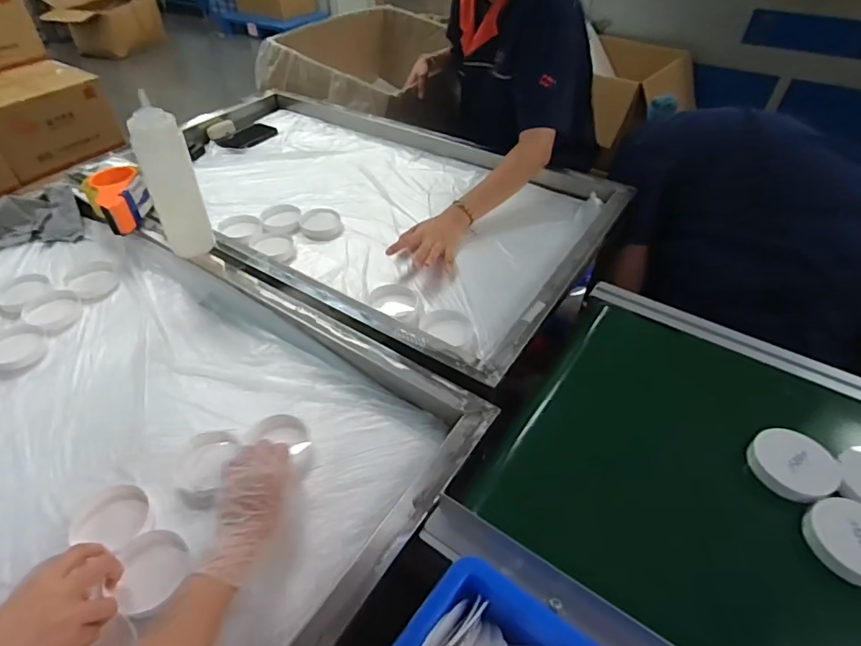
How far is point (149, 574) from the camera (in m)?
0.484
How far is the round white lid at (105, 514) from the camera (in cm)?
53.0
